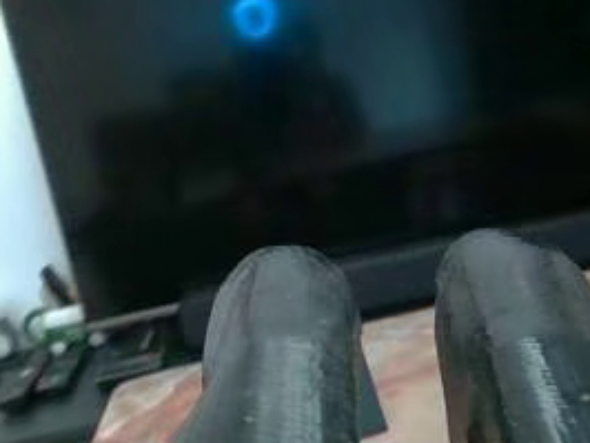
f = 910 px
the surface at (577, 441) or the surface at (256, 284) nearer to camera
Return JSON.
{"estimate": "surface at (577, 441)"}
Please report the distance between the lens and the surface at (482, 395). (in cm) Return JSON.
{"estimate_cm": 7.2}
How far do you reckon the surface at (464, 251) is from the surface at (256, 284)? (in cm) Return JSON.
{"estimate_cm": 2.3}
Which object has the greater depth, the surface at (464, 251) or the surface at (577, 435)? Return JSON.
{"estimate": "surface at (464, 251)"}
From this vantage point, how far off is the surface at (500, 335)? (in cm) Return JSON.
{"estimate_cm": 7.7}
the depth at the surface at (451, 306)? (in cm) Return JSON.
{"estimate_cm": 9.1}
